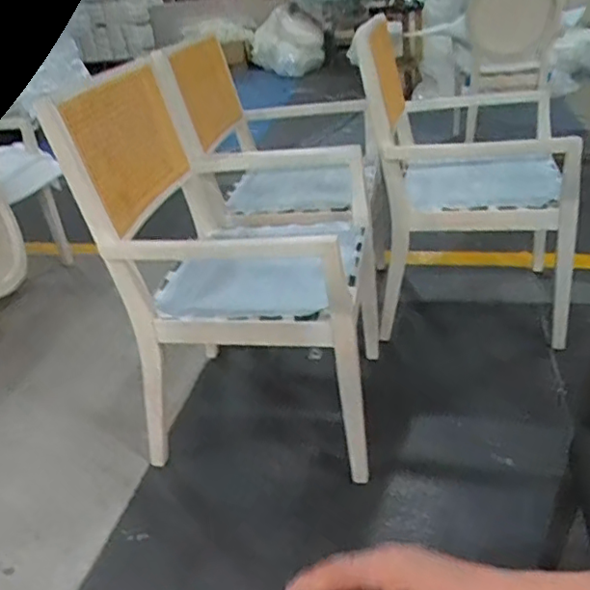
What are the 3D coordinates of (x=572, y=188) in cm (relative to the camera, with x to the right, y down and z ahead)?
(73.5, -28.2, 159.4)

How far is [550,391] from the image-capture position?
1.593 m

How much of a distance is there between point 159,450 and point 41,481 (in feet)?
0.979

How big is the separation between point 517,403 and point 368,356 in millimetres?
418

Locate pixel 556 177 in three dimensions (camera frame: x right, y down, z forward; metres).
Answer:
(0.743, -0.332, 1.707)

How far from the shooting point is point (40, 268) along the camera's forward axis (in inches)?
96.13

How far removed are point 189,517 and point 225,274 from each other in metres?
0.553

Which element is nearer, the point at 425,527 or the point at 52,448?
the point at 425,527

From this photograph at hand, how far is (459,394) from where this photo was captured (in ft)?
5.514

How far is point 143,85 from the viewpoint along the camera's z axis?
4.601 feet

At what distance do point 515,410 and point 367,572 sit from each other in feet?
4.303

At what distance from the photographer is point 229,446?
4.952 feet

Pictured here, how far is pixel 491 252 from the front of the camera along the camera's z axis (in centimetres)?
213.7

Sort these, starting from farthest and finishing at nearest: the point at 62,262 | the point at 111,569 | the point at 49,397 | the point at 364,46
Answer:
the point at 62,262
the point at 49,397
the point at 364,46
the point at 111,569

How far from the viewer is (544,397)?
158.7 centimetres

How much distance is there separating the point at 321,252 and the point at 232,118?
111.2 cm

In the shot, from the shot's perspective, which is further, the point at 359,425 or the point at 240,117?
the point at 240,117

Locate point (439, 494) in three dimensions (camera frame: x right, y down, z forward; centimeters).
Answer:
(31.9, 44.1, 133.1)

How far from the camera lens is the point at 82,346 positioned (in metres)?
2.008

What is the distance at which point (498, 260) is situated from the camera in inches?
85.30

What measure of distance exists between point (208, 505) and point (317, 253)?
661mm

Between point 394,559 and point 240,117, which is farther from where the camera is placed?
point 240,117

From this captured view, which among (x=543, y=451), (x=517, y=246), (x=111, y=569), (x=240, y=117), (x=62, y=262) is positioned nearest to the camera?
(x=111, y=569)
